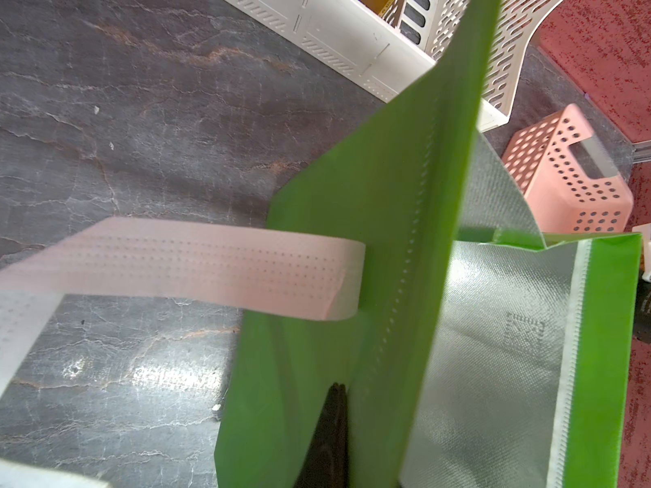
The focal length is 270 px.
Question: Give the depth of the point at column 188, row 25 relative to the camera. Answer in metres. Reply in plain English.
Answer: From the viewpoint of this photo, the point at column 188, row 25 is 0.269 m away.

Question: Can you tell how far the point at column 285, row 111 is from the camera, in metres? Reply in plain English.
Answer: The point at column 285, row 111 has a depth from the camera of 0.302 m.

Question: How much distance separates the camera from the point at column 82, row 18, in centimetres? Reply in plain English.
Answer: From where the picture was taken, the point at column 82, row 18 is about 24.4 cm away.

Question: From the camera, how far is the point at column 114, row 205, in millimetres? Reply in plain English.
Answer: Relative to the camera, the point at column 114, row 205 sits at a depth of 257 mm.

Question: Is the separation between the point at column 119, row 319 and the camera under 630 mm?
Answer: Yes.

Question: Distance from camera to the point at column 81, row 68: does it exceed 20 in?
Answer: No.

